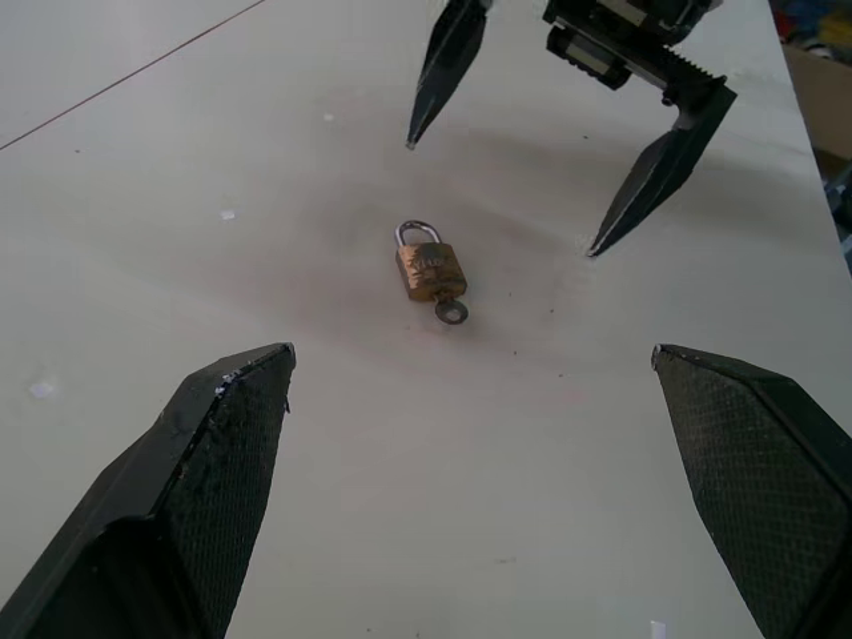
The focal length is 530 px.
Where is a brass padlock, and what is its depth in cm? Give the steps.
Location: (430, 269)
Edges: (403, 282), (458, 264)
Apparent size = √((458 − 403)² + (282 − 264)²) = 58 px
Physical size ≈ 2.4 cm
Distance = focal length × physical size ÷ apparent size = 530 × 2.4 ÷ 58 = 21.9 cm
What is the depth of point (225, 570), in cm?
6.9
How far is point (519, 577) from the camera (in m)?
0.137
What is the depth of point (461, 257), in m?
0.219
